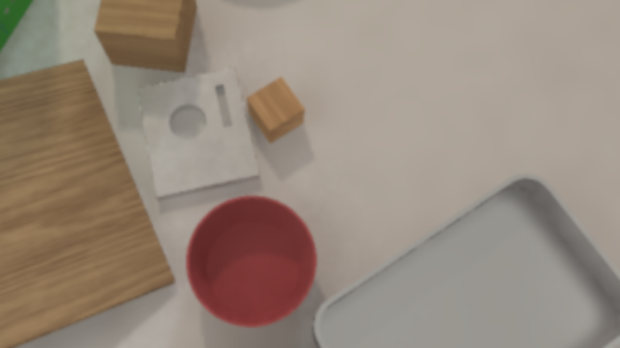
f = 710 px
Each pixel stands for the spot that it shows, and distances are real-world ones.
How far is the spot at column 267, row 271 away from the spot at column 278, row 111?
10.0 centimetres

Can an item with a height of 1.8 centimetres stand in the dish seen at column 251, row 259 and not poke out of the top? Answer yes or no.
yes

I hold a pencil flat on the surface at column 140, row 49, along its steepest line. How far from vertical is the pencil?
0 deg

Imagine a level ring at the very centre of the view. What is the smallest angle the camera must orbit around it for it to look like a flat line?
74 deg

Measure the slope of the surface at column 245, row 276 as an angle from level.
0 deg

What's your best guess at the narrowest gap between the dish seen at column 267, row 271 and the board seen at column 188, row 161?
2.2 centimetres

